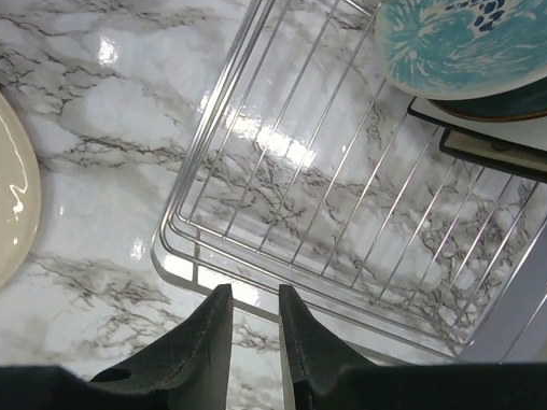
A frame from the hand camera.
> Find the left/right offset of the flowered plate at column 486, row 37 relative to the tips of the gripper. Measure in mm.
Right by 125mm
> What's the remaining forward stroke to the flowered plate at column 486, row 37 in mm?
152mm
